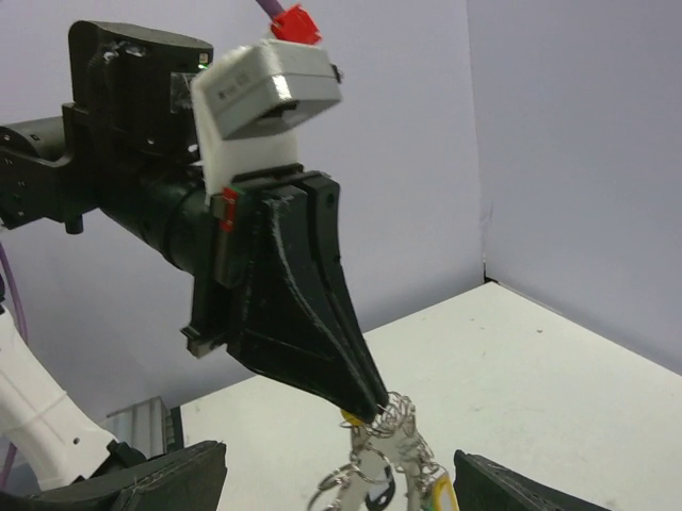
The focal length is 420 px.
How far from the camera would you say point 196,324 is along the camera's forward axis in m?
0.208

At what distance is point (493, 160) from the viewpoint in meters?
0.849

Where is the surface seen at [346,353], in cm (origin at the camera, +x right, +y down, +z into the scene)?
(0.4, 4.7, 19.8)

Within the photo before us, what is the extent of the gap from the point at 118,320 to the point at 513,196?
766mm

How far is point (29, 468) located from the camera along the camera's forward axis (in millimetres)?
635

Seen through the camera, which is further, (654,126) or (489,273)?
(489,273)

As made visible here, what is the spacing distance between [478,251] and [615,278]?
1.019 ft

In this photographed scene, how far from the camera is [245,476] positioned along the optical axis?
55.8 centimetres

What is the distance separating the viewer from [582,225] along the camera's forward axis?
71.3 cm

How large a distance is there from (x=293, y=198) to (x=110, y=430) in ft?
2.255

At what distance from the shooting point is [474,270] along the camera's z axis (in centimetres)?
97.6

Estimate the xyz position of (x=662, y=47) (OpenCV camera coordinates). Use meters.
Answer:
(0.400, -0.256, 0.514)

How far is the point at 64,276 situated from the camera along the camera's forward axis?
64.0 centimetres

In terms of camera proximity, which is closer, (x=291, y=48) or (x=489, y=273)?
(x=291, y=48)

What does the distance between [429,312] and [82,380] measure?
634 mm

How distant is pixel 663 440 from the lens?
0.498 metres

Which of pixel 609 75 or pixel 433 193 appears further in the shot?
pixel 433 193

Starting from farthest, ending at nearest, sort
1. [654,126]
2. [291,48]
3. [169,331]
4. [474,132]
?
[474,132] → [169,331] → [654,126] → [291,48]

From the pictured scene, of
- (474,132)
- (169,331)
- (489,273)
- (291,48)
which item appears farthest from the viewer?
(489,273)

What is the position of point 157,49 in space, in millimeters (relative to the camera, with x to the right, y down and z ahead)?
(-86, -97, 197)

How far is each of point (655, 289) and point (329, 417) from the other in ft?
1.740

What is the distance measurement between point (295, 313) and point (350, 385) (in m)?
0.044

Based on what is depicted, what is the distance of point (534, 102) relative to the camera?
2.342ft
